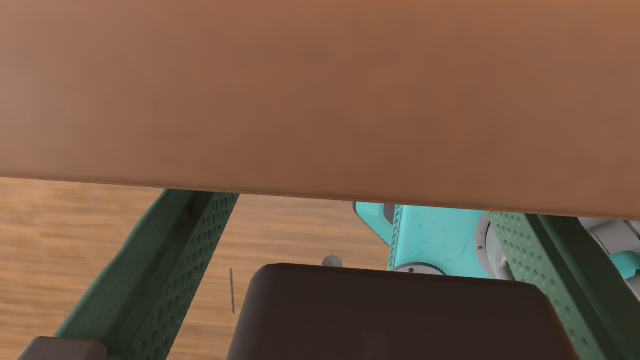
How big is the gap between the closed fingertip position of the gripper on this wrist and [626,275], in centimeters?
36.0

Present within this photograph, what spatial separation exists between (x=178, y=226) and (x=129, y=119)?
0.071 metres

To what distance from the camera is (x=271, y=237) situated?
1056 millimetres

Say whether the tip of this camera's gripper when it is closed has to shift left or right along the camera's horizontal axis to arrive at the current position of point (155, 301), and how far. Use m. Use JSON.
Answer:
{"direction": "left", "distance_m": 0.047}

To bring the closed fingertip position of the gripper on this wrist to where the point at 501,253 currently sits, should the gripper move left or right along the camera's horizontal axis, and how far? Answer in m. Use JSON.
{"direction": "right", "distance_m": 0.179}

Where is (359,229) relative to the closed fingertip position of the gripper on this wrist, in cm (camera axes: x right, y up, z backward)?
(7.0, -11.4, -86.1)

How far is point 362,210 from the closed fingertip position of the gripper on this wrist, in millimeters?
687

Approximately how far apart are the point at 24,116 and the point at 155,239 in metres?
0.065

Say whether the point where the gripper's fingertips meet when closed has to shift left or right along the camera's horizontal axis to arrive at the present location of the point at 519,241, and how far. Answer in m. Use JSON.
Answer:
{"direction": "right", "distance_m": 0.036}

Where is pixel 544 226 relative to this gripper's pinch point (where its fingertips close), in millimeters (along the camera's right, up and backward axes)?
(41, -19, 50)

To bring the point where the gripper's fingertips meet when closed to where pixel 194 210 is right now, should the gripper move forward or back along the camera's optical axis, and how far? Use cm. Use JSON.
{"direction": "back", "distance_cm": 4.9}

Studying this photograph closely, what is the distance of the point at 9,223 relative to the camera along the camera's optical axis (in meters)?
1.091

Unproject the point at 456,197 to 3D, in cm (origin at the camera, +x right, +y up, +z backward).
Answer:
(1.3, -0.2, -4.6)

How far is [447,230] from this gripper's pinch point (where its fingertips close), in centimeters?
43.3

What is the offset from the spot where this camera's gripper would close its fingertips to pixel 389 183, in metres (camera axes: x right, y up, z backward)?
(-0.009, -0.007, 0.123)

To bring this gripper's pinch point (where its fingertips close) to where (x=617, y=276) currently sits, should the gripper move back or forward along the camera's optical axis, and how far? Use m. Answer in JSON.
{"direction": "back", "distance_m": 0.066}

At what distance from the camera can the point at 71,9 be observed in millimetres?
40

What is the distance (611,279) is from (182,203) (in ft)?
0.326

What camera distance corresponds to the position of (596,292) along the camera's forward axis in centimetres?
9.6

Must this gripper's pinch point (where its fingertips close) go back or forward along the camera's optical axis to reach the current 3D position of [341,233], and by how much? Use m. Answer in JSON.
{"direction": "forward", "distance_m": 0.870}
